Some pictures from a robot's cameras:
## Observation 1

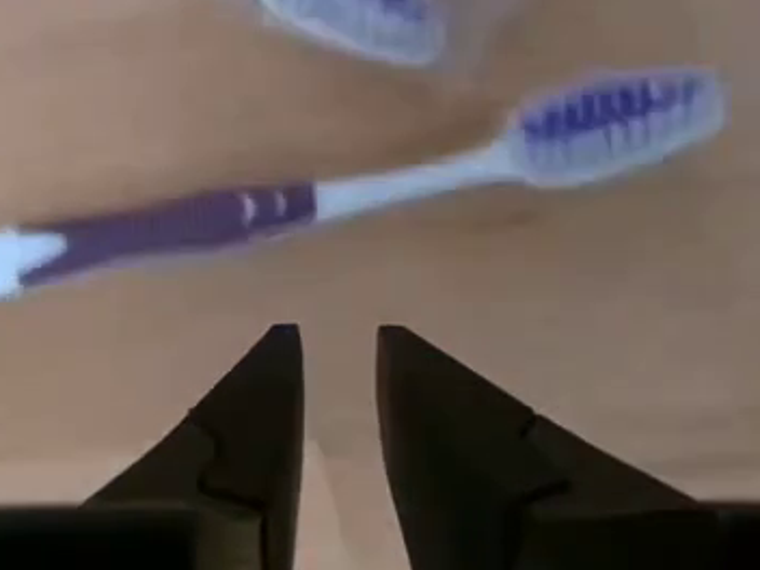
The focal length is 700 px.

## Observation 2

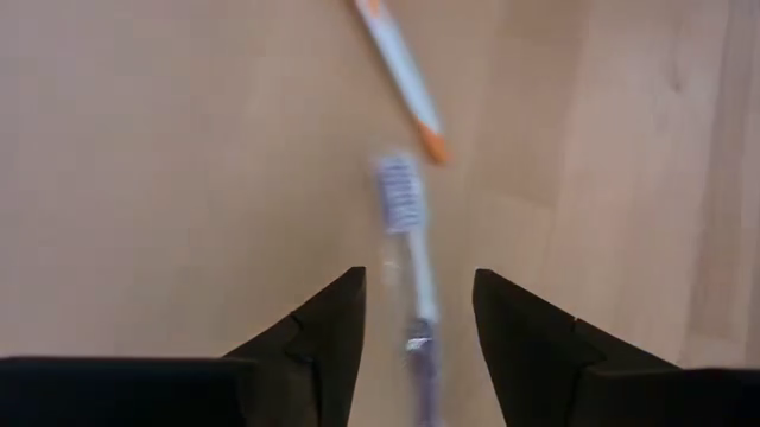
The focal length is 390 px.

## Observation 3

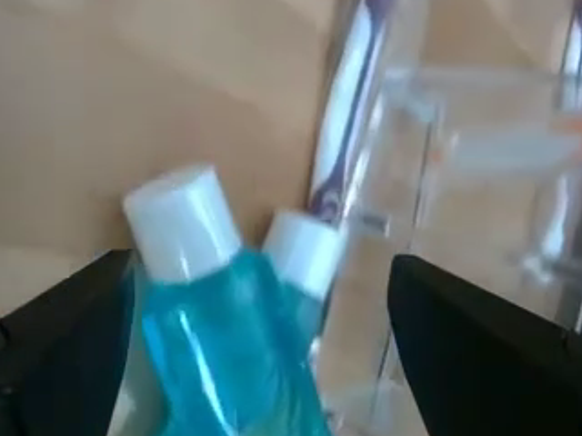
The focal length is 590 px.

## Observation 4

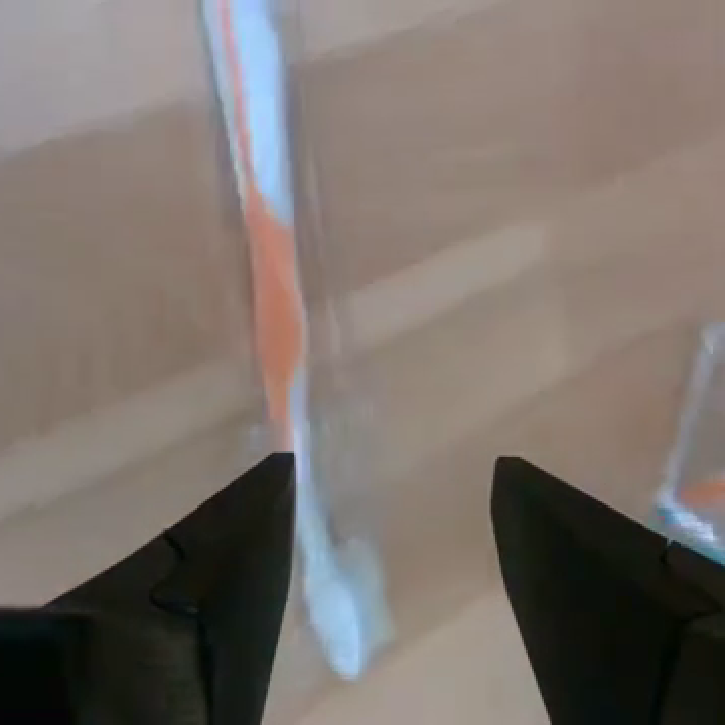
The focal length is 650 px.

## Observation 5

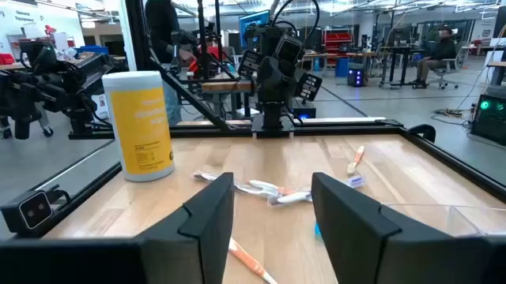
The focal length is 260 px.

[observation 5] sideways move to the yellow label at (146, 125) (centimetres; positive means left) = 21.2
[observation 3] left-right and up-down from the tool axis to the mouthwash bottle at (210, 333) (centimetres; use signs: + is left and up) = [0.9, -2.3]
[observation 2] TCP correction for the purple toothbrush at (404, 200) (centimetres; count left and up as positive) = [0.2, 0.8]
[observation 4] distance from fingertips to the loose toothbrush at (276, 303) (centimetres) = 4.6
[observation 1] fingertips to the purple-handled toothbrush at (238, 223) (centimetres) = 3.6
